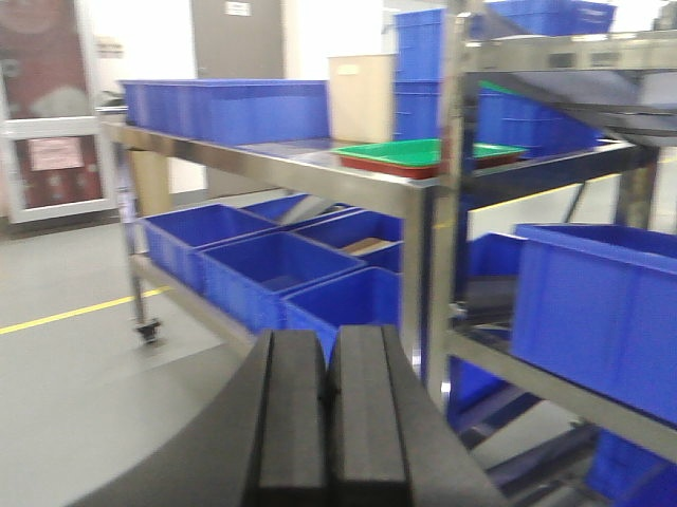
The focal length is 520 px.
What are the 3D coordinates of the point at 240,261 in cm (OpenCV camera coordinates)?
(-29.3, 9.5, 167.8)

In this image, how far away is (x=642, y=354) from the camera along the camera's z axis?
58.7 centimetres

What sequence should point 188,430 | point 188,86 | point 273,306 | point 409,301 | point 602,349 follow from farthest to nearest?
point 188,86 > point 273,306 > point 409,301 > point 602,349 > point 188,430

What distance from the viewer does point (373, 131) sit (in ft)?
4.620

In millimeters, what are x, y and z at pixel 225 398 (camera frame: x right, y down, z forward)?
(-18, 29, 91)

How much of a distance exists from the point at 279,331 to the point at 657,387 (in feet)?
2.005

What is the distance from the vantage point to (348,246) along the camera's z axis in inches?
75.40

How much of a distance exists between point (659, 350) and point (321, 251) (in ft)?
3.652

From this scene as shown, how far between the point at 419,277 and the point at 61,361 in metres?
1.701

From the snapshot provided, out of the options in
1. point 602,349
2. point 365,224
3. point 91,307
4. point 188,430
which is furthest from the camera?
point 91,307

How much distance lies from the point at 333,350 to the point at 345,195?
0.815 metres

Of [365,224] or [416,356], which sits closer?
[416,356]

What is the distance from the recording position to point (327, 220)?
187.3cm

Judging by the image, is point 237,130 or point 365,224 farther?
point 365,224

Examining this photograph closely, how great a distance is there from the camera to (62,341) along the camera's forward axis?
2.153 metres

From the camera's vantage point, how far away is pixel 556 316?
0.657m

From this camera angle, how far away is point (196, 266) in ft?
5.301

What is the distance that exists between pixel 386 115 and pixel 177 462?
1344 millimetres

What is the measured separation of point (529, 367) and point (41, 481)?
4.497ft

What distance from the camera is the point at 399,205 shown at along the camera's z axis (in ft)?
2.766

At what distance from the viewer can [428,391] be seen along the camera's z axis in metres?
0.872

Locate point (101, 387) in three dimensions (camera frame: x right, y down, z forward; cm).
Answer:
(-80.9, 54.4, 184.2)

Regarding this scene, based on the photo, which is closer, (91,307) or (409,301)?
(409,301)
